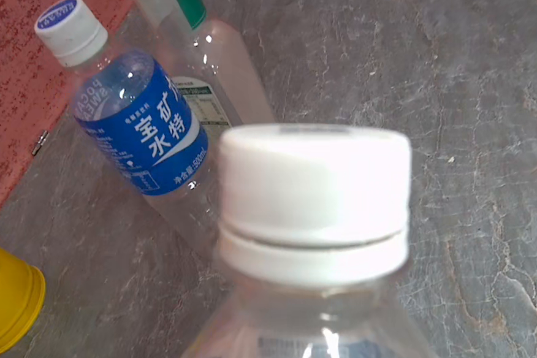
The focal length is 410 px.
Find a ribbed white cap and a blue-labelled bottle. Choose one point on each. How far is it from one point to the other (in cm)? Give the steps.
Ribbed white cap: at (71, 30), depth ≈ 22.0 cm
Blue-labelled bottle: at (128, 106), depth ≈ 24.4 cm
Difference across the image ≈ 3.8 cm
Depth difference = 24.4 - 22.0 = 2.4 cm
Straight-line distance = √(difference across the image² + depth difference²) = √(3.8² + 2.4²) = 4.5 cm
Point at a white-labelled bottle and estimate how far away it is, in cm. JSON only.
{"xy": [201, 53], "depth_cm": 30.3}
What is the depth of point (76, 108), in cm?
25.1
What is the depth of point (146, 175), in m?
0.277
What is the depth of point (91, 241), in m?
0.432
